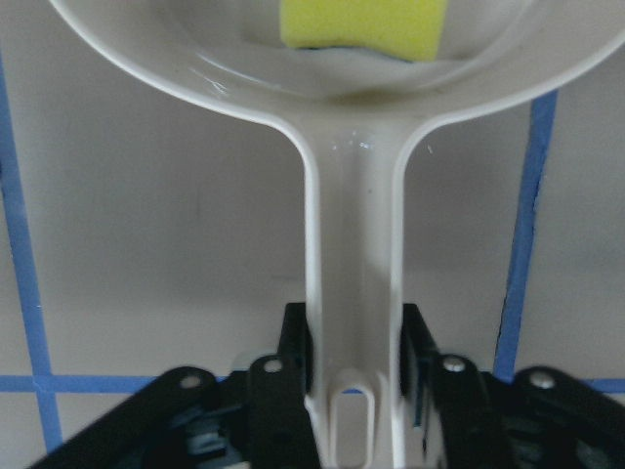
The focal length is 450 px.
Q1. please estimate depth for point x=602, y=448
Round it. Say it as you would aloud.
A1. nine centimetres

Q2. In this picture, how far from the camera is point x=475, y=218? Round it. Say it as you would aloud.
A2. twenty-two centimetres

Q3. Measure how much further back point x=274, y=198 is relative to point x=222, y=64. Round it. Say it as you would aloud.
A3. three centimetres

